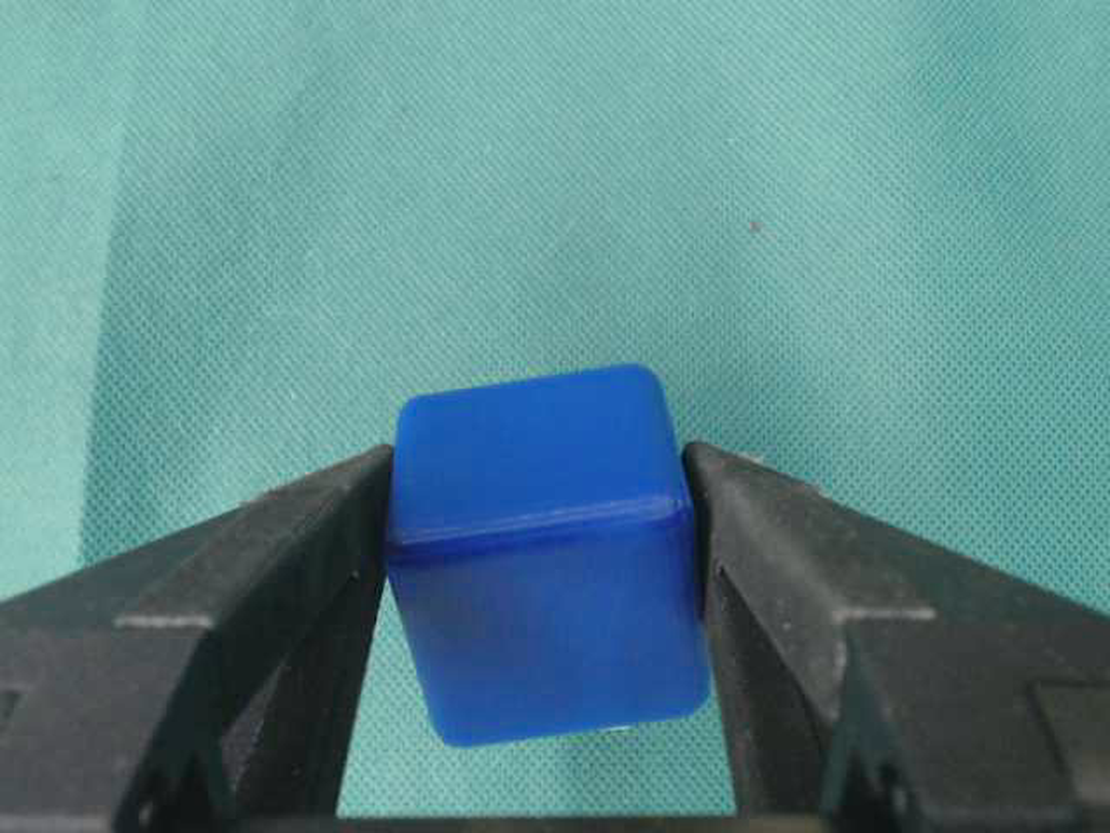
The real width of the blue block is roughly 1.5 inches.
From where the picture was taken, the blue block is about 5.5 inches away.
